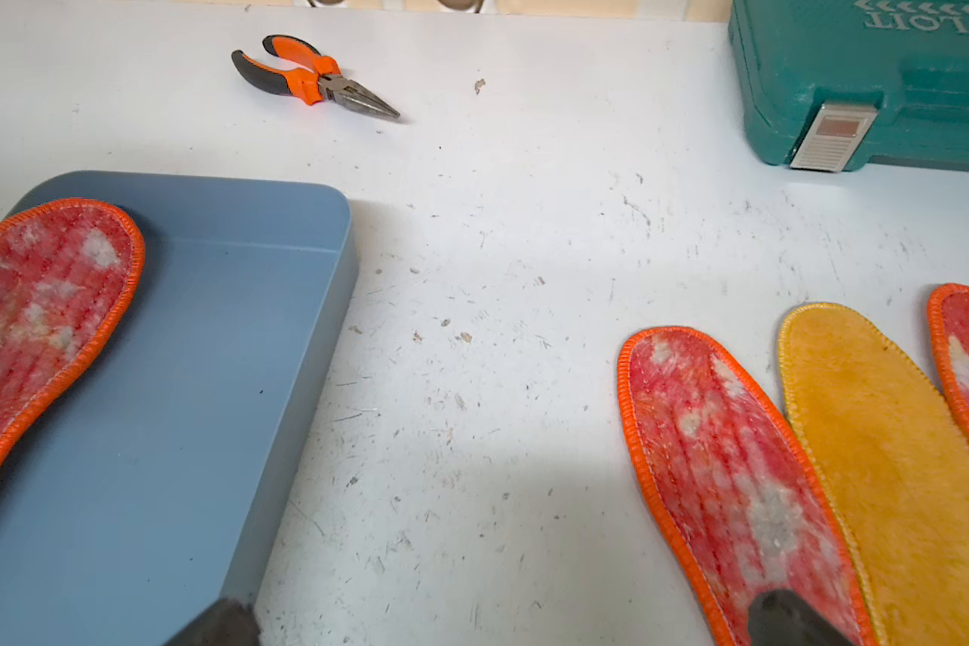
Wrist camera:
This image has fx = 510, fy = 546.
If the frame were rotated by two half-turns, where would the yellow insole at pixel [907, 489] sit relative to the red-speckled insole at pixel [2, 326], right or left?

Right.

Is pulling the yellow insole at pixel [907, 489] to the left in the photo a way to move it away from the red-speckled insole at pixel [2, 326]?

No.

